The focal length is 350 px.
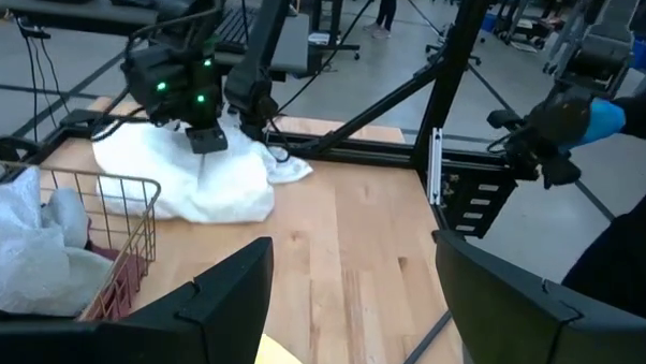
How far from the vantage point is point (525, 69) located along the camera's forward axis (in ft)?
14.51

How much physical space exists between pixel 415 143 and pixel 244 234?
1.339 feet

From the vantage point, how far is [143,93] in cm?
46.7

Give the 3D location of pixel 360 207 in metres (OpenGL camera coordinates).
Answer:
(0.067, -0.047, -0.638)

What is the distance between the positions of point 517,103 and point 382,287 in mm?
3641

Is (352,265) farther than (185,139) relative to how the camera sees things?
No

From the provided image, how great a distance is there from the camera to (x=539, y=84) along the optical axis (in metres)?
4.05

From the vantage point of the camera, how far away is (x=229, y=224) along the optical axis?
560 millimetres

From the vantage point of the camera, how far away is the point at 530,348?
0.07 meters

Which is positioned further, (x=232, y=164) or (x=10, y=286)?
(x=232, y=164)

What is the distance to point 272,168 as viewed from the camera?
672mm

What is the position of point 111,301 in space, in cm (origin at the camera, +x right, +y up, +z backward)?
(-24.0, -13.5, -38.5)

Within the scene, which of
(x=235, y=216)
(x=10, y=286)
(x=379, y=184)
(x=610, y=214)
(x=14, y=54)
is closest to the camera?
(x=10, y=286)

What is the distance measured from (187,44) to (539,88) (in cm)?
441.7

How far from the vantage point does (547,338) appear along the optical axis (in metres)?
0.06

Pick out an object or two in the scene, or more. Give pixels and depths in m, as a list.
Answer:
- large white cloth (189, 174): 0.545 m

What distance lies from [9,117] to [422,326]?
279.2cm

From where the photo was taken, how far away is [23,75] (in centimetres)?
260.1
